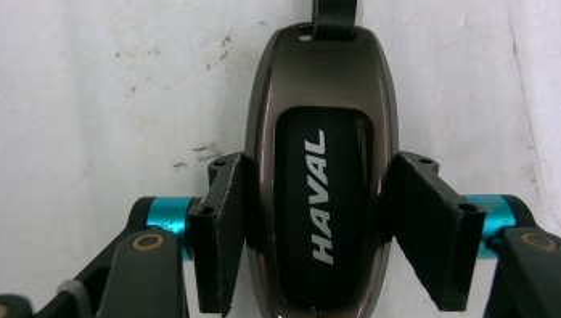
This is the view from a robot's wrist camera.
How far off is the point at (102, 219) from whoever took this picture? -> 109 mm
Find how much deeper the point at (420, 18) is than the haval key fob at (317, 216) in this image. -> 27 mm
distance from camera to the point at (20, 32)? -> 109 mm
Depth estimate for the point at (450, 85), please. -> 109 mm
